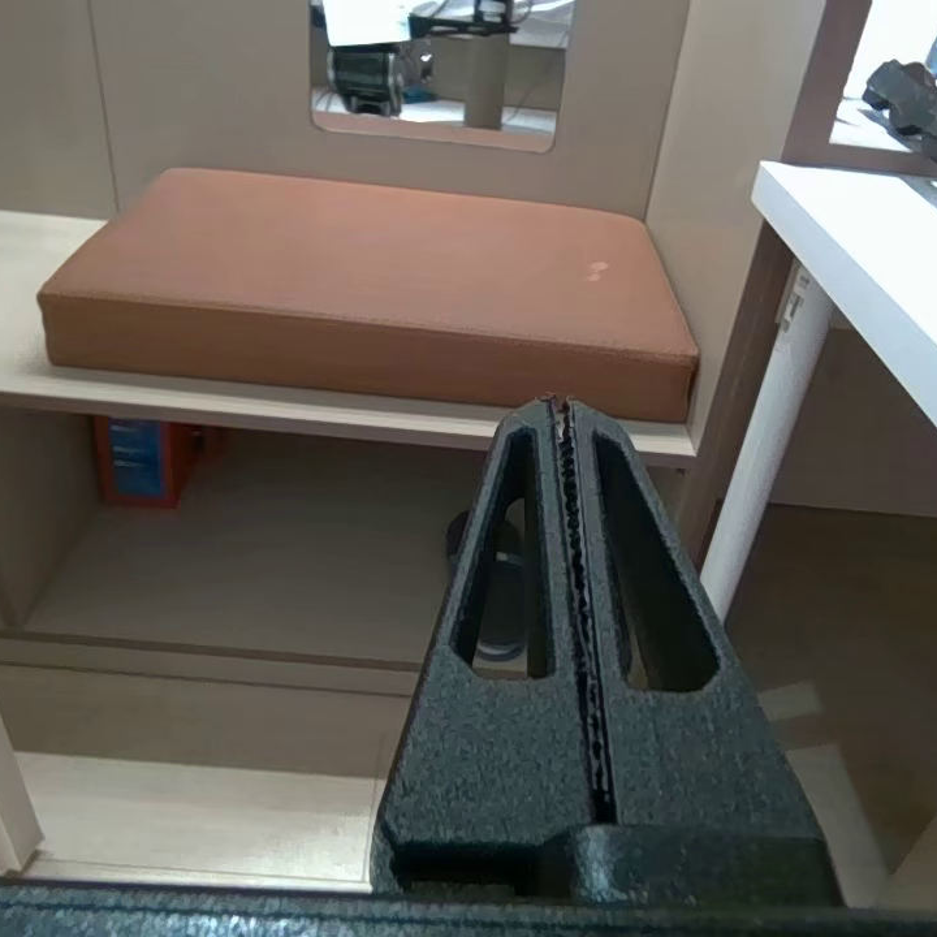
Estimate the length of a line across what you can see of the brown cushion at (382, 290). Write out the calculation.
Physical size: about 66.0 cm
Edges: (68, 261), (683, 318)
Apparent size = sqrt((683 - 68)^2 + (318 - 261)^2) = 618 px
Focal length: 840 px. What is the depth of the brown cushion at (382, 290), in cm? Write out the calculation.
Distance from the camera = focal length * physical size / apparent size = 840 * 66.0 / 618 = 89.7 cm
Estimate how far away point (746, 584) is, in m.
1.323
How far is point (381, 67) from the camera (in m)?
1.106
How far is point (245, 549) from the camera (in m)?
1.179
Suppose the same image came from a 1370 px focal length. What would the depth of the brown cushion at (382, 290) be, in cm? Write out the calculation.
Distance from the camera = focal length * physical size / apparent size = 1370 * 66.0 / 618 = 146.3 cm
